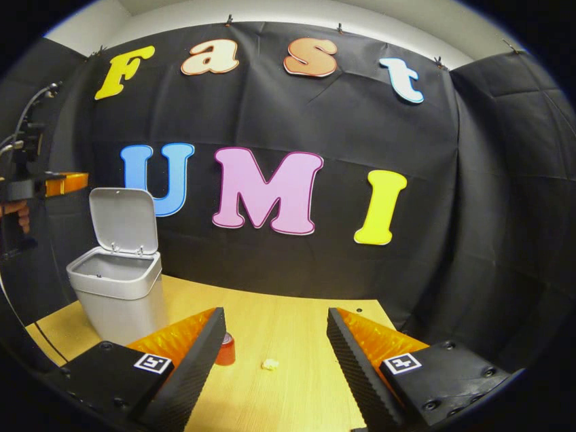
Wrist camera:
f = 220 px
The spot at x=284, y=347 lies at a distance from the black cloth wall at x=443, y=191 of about 60.7 cm.
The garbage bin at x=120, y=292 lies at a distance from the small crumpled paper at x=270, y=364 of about 31.8 cm.
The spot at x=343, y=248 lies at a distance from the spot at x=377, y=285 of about 19.4 cm.
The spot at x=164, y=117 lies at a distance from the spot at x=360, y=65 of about 51.0 cm.
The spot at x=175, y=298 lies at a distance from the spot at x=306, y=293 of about 36.9 cm.
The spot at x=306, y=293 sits 59.0 cm from the camera.
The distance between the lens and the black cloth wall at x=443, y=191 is 50.0 cm.
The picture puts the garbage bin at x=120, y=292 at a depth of 25.1 cm.
